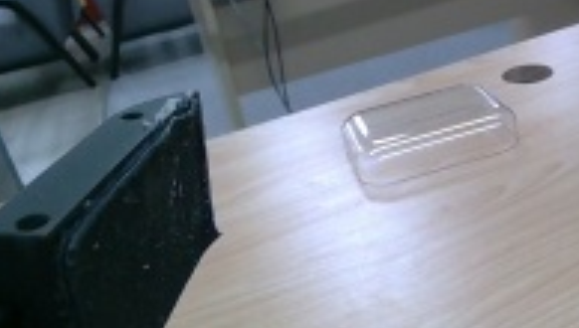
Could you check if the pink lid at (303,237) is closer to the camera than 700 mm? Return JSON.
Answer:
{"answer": null}
